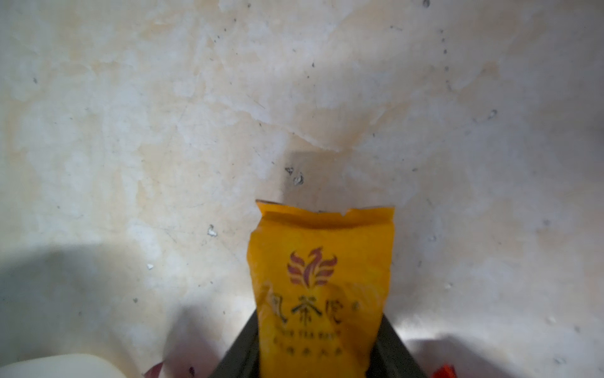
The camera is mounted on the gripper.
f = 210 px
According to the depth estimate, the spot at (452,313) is 95 millimeters from the camera.
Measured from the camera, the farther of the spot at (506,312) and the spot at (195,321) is the spot at (195,321).
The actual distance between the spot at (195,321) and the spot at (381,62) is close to 156 millimeters.
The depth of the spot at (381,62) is 94 millimeters.
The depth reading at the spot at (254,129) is 105 millimeters.
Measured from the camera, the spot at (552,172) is 86 millimeters away.
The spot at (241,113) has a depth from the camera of 106 millimeters.
